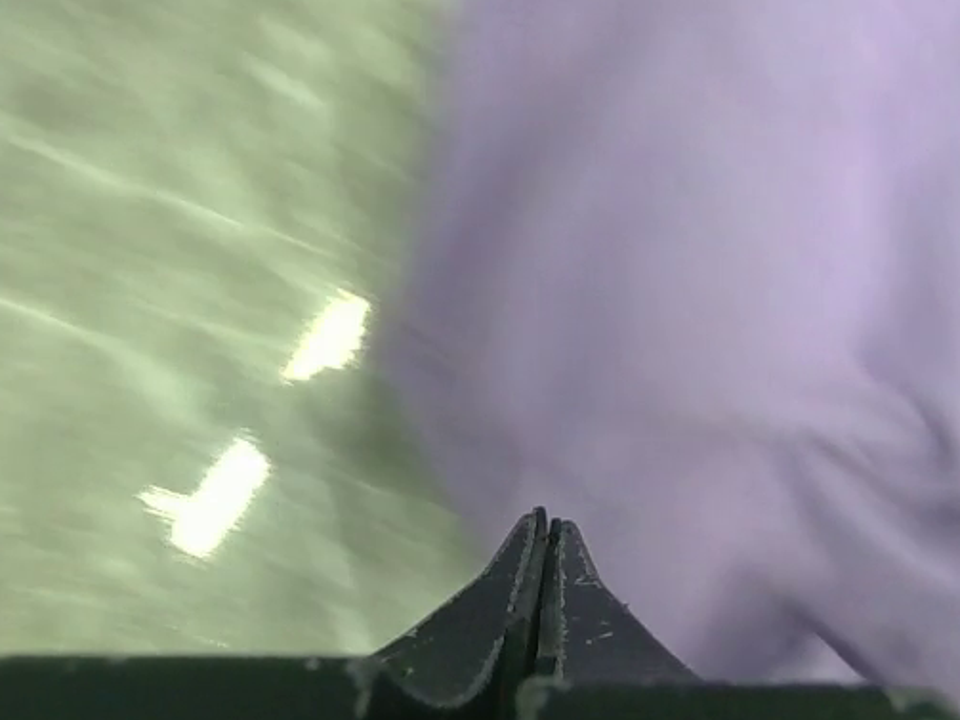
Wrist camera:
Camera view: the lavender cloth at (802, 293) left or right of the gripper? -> right
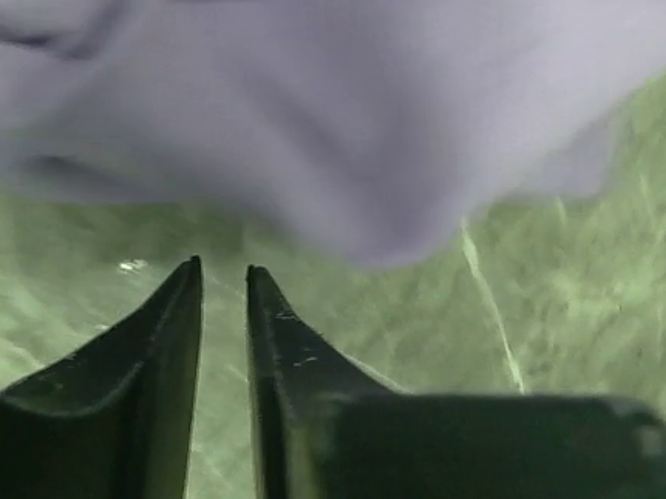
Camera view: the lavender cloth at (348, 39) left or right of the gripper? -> right
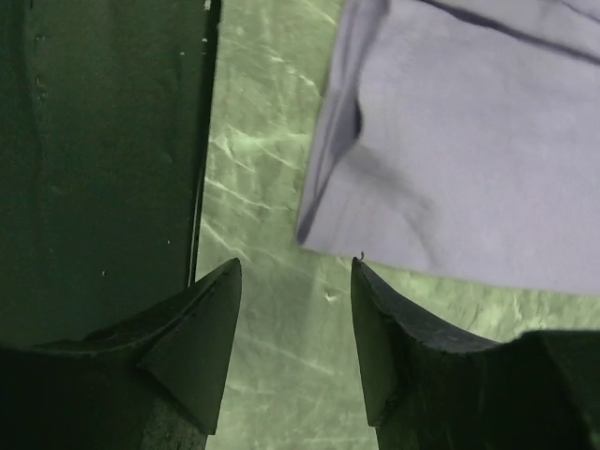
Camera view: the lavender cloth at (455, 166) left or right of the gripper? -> right
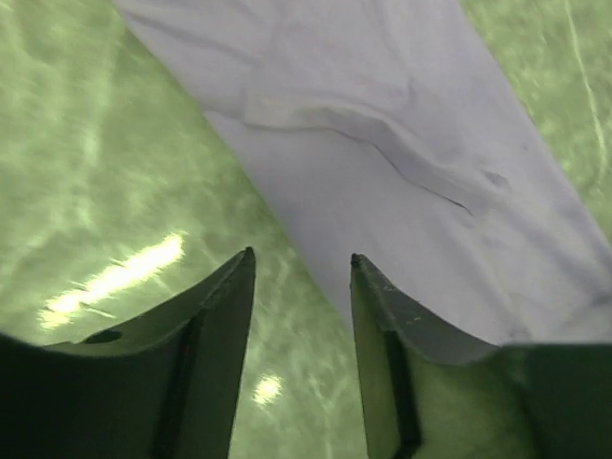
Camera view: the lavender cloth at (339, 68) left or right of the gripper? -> right
